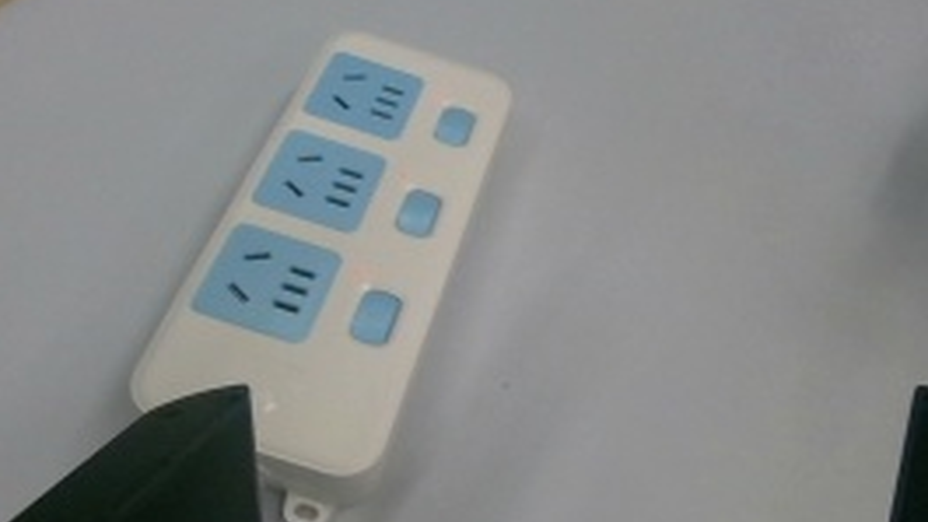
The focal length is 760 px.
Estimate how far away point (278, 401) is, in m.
0.207
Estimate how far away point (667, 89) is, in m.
0.340
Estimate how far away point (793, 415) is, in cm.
27.2
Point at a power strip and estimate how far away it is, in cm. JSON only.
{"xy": [299, 317], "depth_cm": 22.0}
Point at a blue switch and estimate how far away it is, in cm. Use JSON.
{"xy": [376, 313], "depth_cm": 22.5}
